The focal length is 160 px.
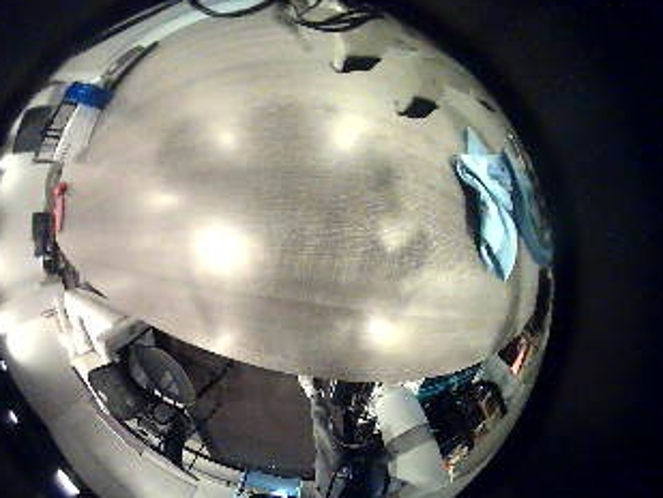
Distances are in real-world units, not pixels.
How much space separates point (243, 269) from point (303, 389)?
1383 millimetres

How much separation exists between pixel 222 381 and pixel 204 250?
1.563m

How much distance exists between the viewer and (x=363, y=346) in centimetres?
17.2

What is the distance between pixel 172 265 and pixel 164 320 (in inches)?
3.72

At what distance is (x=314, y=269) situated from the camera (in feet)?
0.519

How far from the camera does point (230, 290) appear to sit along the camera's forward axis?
0.144m

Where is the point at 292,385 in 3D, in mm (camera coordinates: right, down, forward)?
(-216, 1072, 979)

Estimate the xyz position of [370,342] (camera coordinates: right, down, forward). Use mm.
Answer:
(51, 103, 173)

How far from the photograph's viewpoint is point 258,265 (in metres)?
0.148

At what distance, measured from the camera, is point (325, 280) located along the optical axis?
16.0cm

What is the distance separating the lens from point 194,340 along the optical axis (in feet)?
0.446

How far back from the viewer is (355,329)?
169mm

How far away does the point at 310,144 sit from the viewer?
15.3cm

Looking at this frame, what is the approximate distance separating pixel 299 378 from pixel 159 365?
95.4 centimetres

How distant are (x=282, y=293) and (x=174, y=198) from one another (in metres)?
0.173

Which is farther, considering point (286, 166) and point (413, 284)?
point (413, 284)

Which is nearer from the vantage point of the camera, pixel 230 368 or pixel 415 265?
pixel 415 265

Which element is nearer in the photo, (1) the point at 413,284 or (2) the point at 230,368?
(1) the point at 413,284

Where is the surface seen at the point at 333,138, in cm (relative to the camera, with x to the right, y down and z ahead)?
(1.0, -11.4, 15.7)

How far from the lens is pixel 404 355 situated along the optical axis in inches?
7.22

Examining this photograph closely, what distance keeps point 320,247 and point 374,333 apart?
0.374 ft
